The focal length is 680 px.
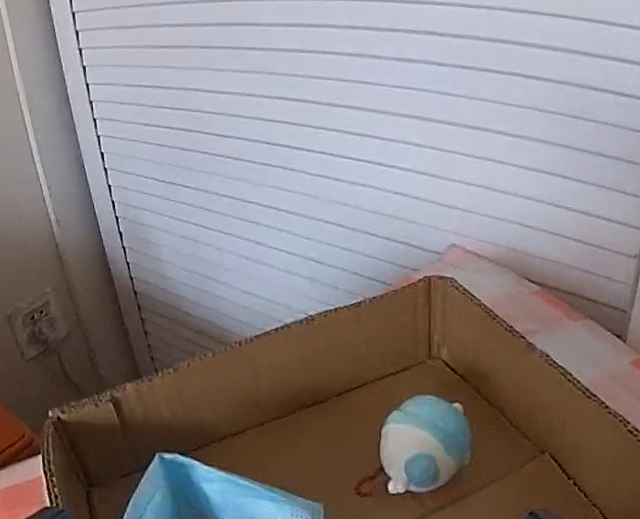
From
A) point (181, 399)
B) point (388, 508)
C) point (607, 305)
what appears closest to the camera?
point (388, 508)

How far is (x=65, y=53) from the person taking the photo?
0.847 metres

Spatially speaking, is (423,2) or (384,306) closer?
(384,306)

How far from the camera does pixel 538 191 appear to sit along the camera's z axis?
0.526 m

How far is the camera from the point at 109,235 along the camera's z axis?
3.241ft

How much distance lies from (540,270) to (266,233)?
0.327 metres

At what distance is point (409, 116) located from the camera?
575mm

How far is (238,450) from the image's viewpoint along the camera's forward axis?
1.278 ft

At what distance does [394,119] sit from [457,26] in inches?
4.32

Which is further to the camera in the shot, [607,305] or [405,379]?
[607,305]

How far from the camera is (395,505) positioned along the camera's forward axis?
0.341 meters

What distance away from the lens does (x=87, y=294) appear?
102.6 centimetres

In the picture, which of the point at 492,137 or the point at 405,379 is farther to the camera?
the point at 492,137

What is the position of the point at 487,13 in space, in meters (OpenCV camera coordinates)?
(0.127, -0.190, 0.485)

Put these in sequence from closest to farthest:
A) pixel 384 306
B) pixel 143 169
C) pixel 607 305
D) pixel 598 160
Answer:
pixel 384 306 < pixel 598 160 < pixel 607 305 < pixel 143 169

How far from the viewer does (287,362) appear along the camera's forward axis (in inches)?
15.59

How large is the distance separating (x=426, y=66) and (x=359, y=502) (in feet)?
1.164

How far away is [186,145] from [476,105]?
1.262 feet

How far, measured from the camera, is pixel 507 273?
55.7 cm

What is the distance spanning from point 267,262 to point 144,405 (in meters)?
0.437

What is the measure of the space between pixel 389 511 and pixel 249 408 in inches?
4.21

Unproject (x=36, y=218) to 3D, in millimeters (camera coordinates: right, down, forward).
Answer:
(-412, -69, 937)

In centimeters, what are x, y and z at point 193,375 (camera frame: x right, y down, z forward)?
(-7.1, 6.4, 37.2)
